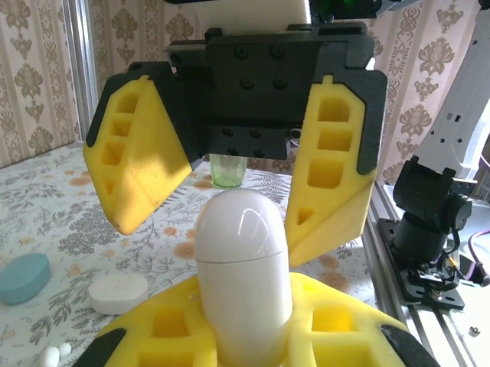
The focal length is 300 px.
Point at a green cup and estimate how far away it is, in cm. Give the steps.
Position in the image: (228, 170)
Opposite edges: (210, 170), (244, 173)
Apparent size = √((244 − 210)² + (173 − 170)²) = 34 px
Physical size ≈ 7.0 cm
Distance from the camera = focal length × physical size / apparent size = 300 × 7.0 / 34 = 61.8 cm
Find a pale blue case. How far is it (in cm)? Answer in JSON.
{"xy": [23, 277], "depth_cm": 31.5}
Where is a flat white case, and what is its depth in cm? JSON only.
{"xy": [119, 292], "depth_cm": 30.7}
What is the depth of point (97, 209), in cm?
49.3
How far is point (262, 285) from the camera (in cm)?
6.1
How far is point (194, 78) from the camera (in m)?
0.159
